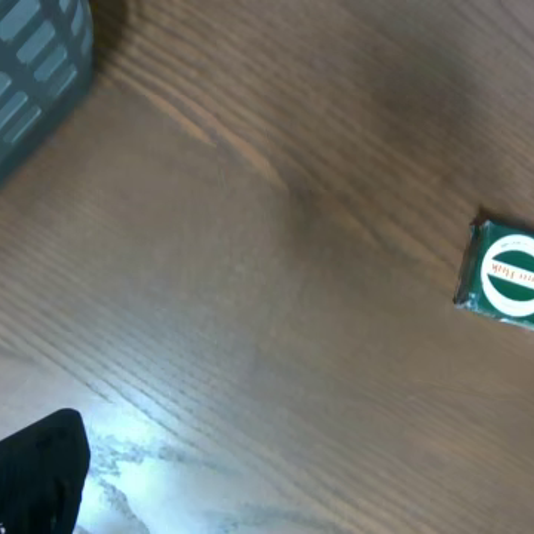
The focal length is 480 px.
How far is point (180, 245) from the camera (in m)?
0.32
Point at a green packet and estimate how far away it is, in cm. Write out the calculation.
Location: (513, 258)
Opposite edges: (498, 320), (521, 232)
Size in pixels = sqrt((521 - 498)^2 + (320 - 232)^2) = 91 px
True size ≈ 6.3 cm
Distance = focal length * true size / size in pixels = 480 * 6.3 / 91 = 33.2 cm
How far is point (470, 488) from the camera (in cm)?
34.0
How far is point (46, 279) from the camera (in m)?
0.31
